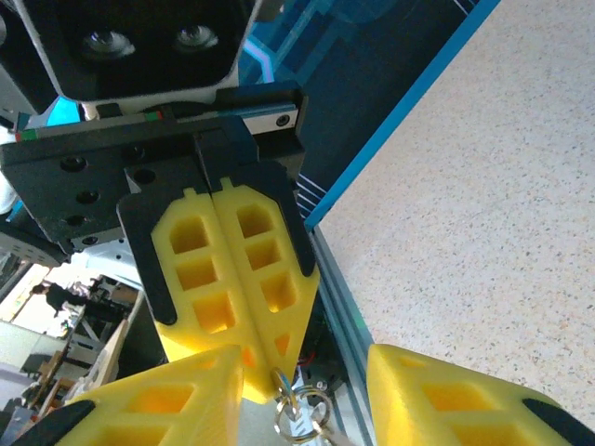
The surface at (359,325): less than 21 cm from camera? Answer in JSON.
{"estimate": false}
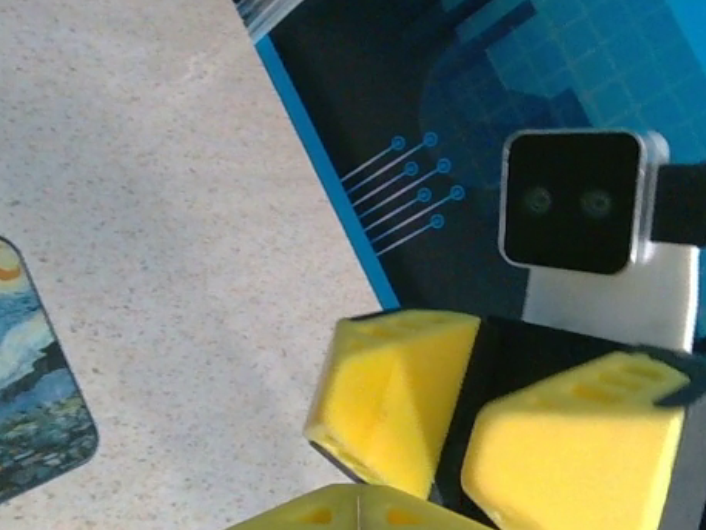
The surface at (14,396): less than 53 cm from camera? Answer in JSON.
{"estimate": true}
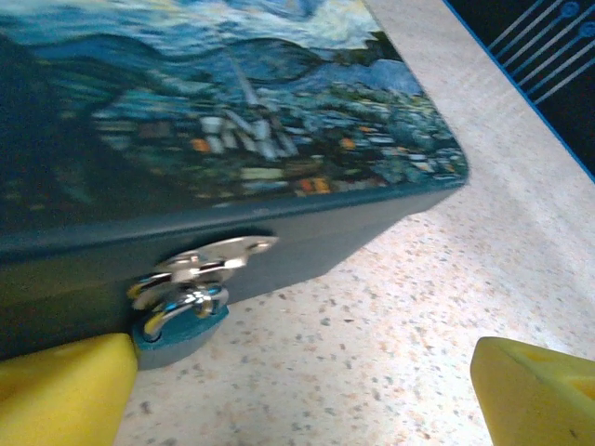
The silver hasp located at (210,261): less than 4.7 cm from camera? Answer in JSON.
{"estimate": false}
